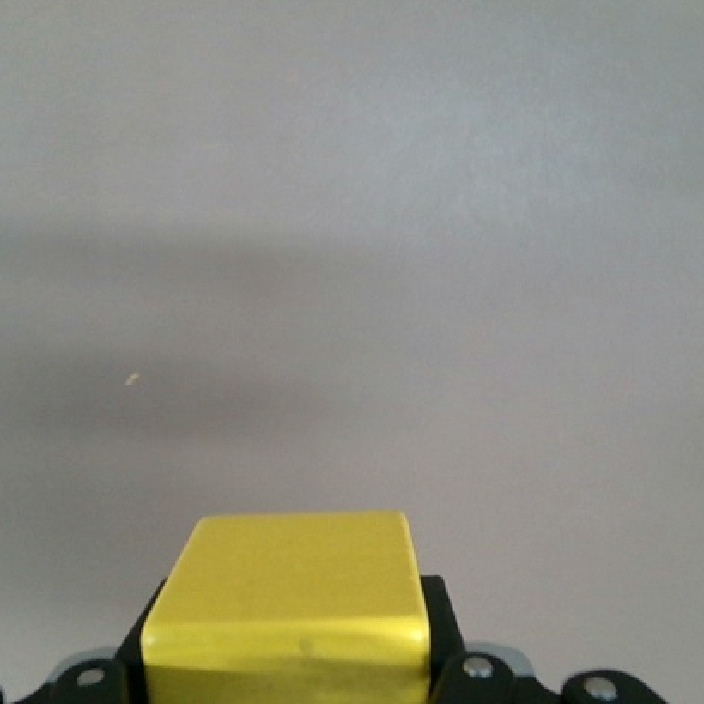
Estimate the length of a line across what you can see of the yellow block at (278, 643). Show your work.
Physical size ≈ 5.0 cm
Edge pixels: (141, 643), (428, 643)
Apparent size = 428 - 141 = 287 px
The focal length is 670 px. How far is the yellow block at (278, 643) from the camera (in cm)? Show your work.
Depth = focal length · physical size / apparent size = 670 · 5.0 / 287 = 11.7 cm
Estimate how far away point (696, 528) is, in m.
0.488
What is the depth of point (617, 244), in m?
0.439
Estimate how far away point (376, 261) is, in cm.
44.5
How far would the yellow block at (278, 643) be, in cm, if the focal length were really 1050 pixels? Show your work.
Depth = focal length · physical size / apparent size = 1050 · 5.0 / 287 = 18.3 cm
